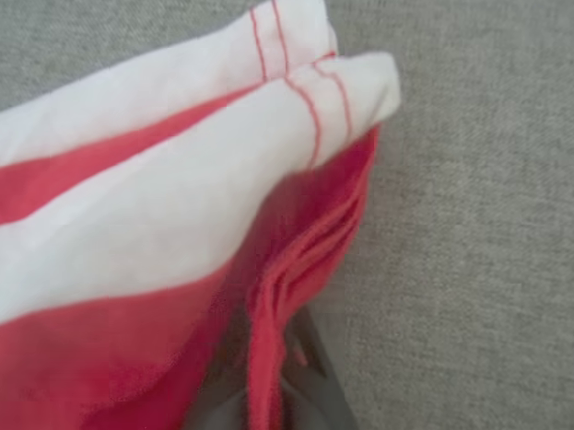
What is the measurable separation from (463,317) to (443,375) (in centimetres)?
1.3

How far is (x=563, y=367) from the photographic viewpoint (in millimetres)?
92

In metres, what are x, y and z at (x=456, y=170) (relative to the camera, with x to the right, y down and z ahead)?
(0.039, -0.010, 0.106)

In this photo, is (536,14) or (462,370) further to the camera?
(536,14)

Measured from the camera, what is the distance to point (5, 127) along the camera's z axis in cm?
11.2

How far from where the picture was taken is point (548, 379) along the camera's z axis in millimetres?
91

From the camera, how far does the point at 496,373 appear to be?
9.2cm

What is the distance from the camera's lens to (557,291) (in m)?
0.096

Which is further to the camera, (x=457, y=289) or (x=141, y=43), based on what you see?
(x=141, y=43)

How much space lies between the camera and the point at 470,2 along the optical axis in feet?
0.394

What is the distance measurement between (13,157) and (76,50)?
3.2 centimetres

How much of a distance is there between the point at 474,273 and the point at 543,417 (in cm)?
3.4

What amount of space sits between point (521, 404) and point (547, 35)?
0.087 metres

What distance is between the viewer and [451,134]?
0.109 metres

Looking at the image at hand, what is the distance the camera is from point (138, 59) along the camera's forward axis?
4.55 inches

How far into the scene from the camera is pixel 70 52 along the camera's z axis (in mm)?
122

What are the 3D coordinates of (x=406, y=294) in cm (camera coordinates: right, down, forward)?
(2.7, 1.7, 9.8)

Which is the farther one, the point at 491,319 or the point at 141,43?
the point at 141,43

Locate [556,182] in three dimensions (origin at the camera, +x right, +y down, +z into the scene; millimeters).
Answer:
(61, -7, 104)

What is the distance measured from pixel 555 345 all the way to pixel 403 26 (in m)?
0.082
